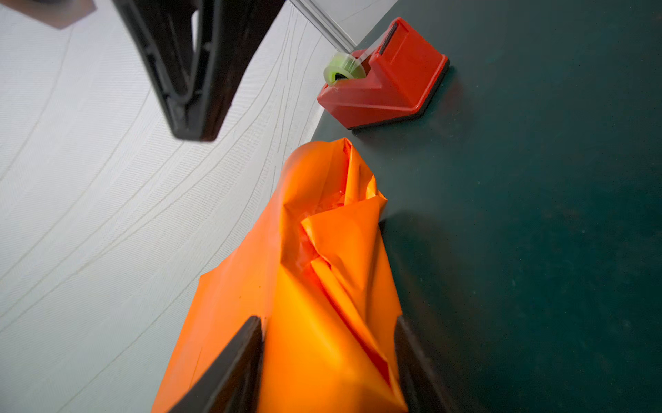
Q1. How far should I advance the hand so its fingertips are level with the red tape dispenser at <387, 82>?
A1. 17.1 centimeters

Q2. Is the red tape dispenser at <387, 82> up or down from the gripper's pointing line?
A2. up

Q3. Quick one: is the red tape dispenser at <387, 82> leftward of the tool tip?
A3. no

